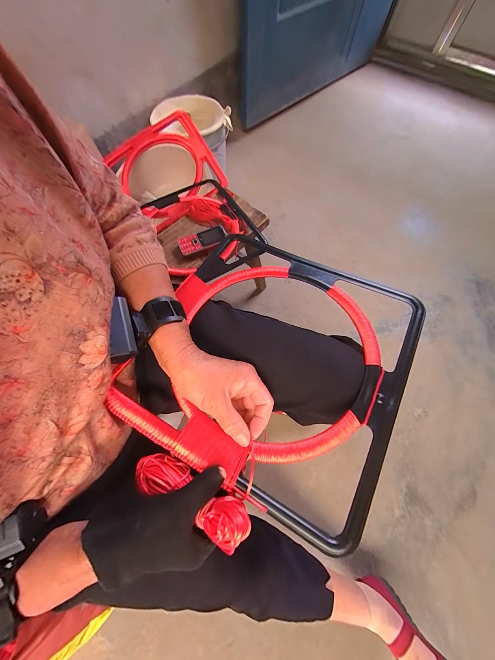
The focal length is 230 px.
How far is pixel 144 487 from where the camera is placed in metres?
0.254

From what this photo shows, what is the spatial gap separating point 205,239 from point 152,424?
49.8cm

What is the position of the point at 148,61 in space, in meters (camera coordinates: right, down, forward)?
(-0.369, -1.001, 0.873)

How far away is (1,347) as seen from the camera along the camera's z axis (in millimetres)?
163

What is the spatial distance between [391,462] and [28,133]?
0.991 m

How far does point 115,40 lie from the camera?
771 mm

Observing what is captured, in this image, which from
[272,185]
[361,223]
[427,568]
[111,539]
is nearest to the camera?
[111,539]

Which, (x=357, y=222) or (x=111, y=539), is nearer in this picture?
(x=111, y=539)

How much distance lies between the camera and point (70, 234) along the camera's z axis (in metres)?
0.209

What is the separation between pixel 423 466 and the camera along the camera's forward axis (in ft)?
2.366

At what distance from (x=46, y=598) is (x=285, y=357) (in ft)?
1.002

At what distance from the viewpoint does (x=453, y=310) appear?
0.945 meters

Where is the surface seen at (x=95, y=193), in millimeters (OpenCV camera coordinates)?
(-162, -146, 251)

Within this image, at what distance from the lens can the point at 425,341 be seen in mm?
865

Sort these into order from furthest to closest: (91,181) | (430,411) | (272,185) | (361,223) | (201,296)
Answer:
1. (272,185)
2. (361,223)
3. (430,411)
4. (201,296)
5. (91,181)

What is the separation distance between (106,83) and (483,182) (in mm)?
1766

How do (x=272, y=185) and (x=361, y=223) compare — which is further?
(x=272, y=185)

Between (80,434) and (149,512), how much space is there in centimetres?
10.2

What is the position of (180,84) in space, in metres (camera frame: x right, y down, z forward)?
(-0.288, -1.054, 1.007)

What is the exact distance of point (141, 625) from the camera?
57.5 centimetres

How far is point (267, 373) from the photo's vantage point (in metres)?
0.294

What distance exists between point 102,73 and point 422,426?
158.4cm

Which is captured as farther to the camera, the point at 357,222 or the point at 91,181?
the point at 357,222
